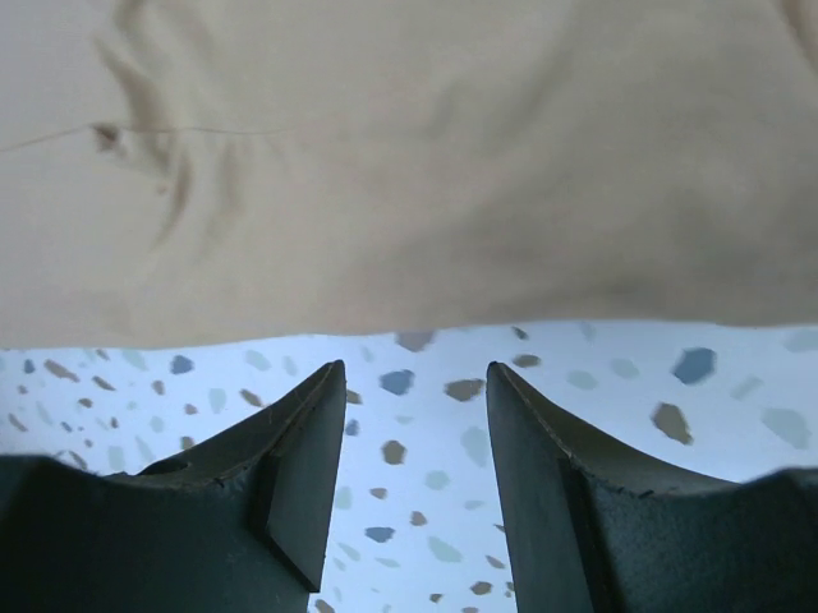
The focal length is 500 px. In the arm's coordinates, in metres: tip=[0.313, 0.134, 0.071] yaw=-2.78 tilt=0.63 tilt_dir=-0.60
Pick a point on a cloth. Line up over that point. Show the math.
Cloth: pixel (228, 169)
Spot straight below the gripper: (473, 308)
Gap right in the picture ≈ -0.111 m
Gap up in the picture ≈ 0.051 m
Picture right, in the arm's axes = (cos(yaw), sin(yaw)) = (cos(-2.78), sin(-2.78)) = (-0.935, -0.354)
Picture up, in the arm's axes = (-sin(yaw), cos(yaw)) = (0.354, -0.935)
Move = gap right × picture right + gap up × picture up = -0.111 × (-0.935, -0.354) + 0.051 × (0.354, -0.935) = (0.122, -0.008) m
Goal = tip + move = (0.313, 0.134) + (0.122, -0.008) = (0.435, 0.126) m
Length of the move = √(0.122² + (-0.008)²) = 0.122 m
Lined up before the move (within 0.02 m)? 0.122 ≥ 0.02, so no
